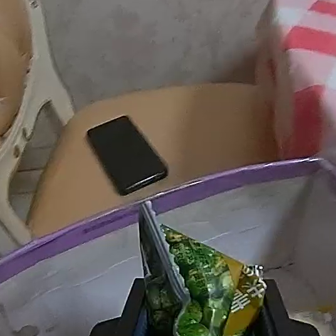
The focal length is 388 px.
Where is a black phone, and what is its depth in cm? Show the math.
Location: (126, 154)
Endpoints: (101, 169), (148, 141)
Size in pixels = √((148 - 101)² + (169 - 141)²) = 55 px
Physical size ≈ 8.3 cm
Depth = focal length · physical size / size in pixels = 388 · 8.3 / 55 = 58.6 cm
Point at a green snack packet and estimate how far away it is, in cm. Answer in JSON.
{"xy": [203, 297], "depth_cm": 9.6}
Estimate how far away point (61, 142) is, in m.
0.64
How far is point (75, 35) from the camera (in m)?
1.02
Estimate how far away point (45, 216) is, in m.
0.52
